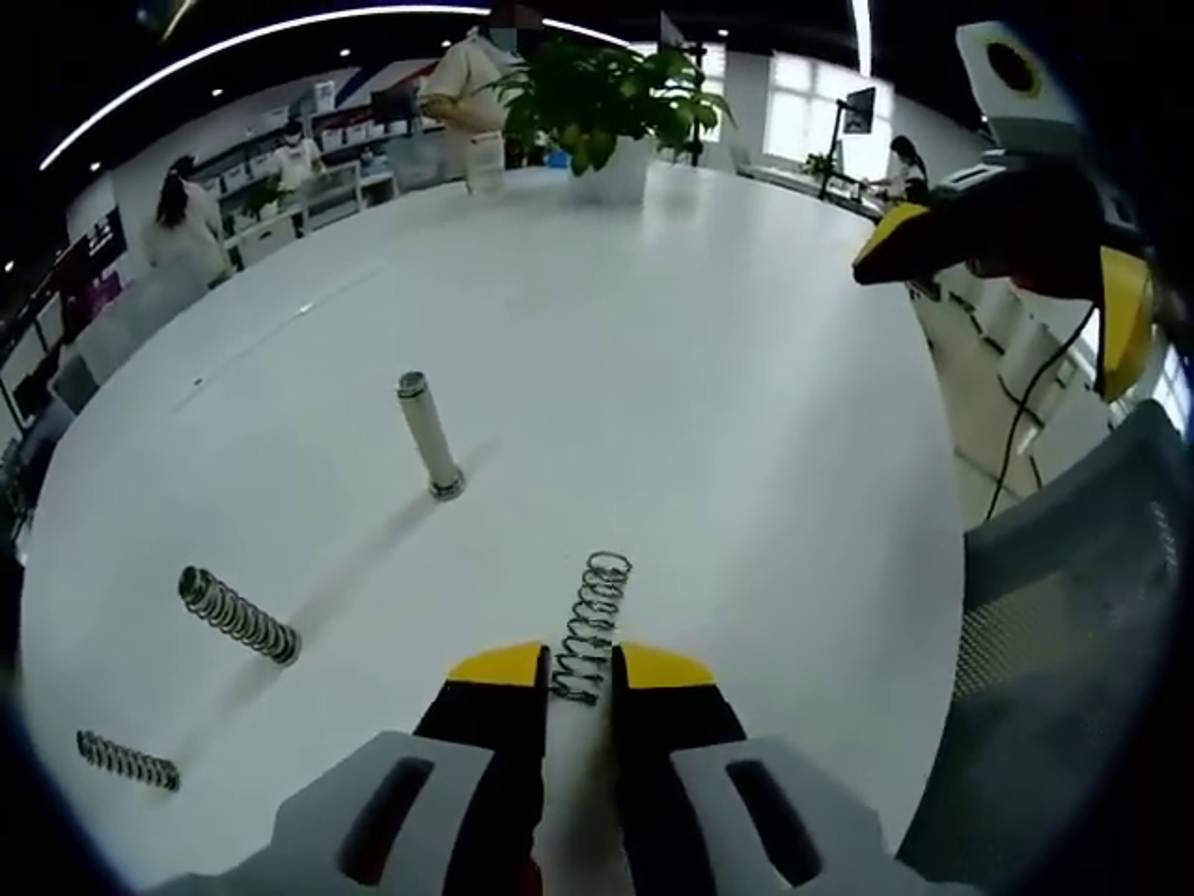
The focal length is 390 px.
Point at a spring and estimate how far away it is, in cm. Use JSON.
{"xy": [594, 626], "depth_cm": 12.9}
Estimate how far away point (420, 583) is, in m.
0.138
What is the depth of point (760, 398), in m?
0.213
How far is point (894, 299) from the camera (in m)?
0.381
